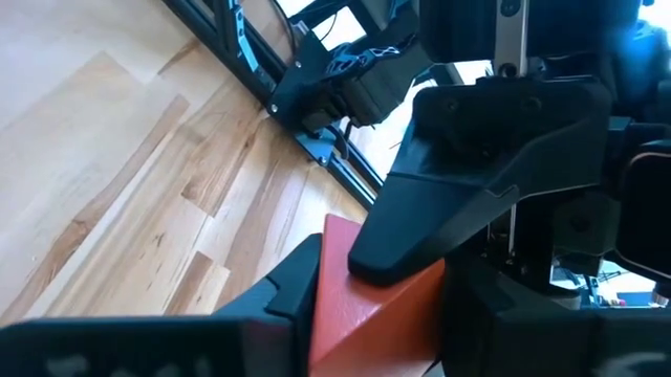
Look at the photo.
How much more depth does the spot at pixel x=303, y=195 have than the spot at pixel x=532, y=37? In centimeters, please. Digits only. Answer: 37
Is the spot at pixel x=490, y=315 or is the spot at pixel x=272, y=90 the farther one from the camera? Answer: spot at pixel x=272, y=90
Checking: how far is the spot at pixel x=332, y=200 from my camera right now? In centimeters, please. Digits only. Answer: 54
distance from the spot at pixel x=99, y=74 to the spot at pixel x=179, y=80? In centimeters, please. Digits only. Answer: 8
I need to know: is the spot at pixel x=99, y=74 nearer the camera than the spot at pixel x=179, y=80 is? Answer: yes
